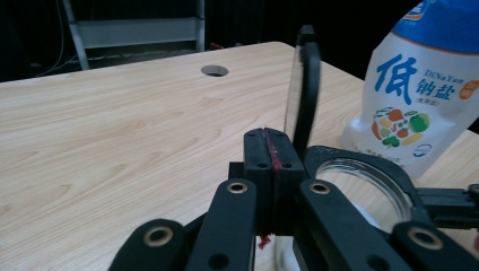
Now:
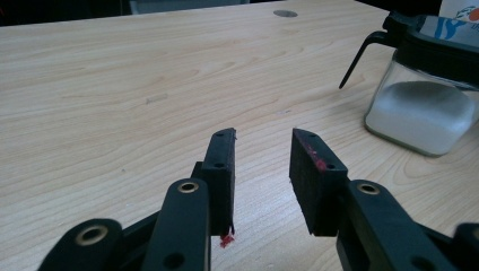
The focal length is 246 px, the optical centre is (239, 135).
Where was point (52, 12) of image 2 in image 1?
out of view
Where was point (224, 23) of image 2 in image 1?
[136, 89]
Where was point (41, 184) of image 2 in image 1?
out of view
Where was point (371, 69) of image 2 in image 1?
hidden
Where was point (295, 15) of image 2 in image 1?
[225, 72]
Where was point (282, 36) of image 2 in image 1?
[202, 110]
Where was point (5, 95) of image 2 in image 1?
out of view
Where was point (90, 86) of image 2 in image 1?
out of view
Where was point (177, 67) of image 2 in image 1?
[44, 179]
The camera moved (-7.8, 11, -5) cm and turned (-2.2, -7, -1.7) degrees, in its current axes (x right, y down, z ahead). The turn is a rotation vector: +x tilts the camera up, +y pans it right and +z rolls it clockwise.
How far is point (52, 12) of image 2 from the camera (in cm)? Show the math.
In image 1: out of view, so can't triangulate
Depth by eye ~ 126.1 cm
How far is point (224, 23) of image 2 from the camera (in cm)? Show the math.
In image 1: (136, 89)
Lens distortion: small
With the camera's turn undone = (136, 89) rotated by (2.2, 7, 1.7) degrees = (171, 79)
Parallax in y = 79 - 23 = 56 px
Pixels from centre = 79 - 135 = -56 px
Depth = (focal length * move down - pixels from centre * move ahead) / parallax = (246 * 11 - (-56) * (-5)) / 56 = (2706 - 280) / 56 = 2426 / 56 = 43.3 cm
